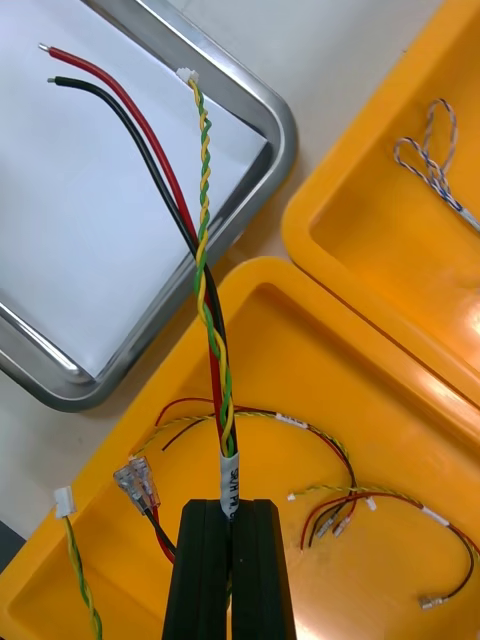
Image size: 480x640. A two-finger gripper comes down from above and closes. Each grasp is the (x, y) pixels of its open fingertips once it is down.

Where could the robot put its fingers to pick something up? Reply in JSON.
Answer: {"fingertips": [[119, 148], [158, 106]]}

